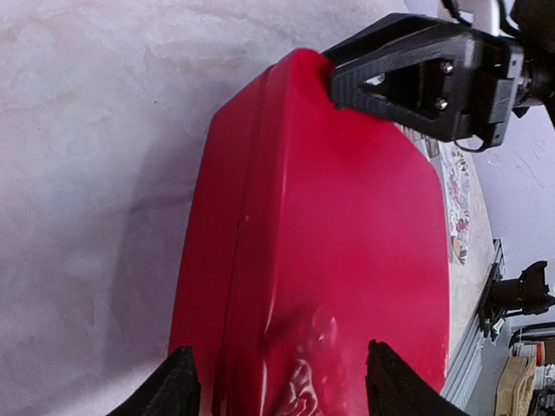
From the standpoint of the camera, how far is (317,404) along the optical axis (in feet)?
0.303

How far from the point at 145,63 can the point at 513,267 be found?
34.14 inches

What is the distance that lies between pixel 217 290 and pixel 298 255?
1.40 inches

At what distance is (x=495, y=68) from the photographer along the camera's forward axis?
4.99 inches

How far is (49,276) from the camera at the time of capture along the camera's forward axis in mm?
106

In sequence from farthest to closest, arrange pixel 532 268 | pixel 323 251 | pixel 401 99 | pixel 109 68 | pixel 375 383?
pixel 532 268, pixel 401 99, pixel 109 68, pixel 323 251, pixel 375 383

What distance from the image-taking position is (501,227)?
629mm

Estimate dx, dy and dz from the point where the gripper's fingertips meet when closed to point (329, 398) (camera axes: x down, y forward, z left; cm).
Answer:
(1.9, 0.3, -1.8)

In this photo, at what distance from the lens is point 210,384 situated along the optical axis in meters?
0.097

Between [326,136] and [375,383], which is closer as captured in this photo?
[375,383]

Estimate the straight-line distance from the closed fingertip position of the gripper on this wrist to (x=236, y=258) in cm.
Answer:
4.1

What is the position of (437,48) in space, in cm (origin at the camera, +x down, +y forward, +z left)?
(-8.1, 12.7, -8.1)

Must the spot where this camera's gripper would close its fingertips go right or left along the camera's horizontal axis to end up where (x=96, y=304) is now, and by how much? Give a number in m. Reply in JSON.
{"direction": "left", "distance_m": 0.083}

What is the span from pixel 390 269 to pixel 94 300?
144 mm

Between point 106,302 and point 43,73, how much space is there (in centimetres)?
12.1

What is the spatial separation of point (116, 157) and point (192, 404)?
0.383ft

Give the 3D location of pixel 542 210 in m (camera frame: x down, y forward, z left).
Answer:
(0.004, 0.541, -0.630)

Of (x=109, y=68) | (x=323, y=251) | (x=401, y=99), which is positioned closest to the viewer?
(x=323, y=251)

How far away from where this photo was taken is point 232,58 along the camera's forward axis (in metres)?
0.198

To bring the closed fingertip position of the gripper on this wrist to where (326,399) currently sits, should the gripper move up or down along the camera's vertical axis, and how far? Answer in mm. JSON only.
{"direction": "down", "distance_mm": 19}

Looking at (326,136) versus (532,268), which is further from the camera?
(532,268)

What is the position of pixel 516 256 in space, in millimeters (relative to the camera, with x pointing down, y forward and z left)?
(123, 613, -609)

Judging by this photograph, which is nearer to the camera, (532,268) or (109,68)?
(109,68)

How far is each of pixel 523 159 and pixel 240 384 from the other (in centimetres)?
76.7

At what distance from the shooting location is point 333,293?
0.375 feet

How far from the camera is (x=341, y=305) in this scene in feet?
0.380

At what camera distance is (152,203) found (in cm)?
14.5
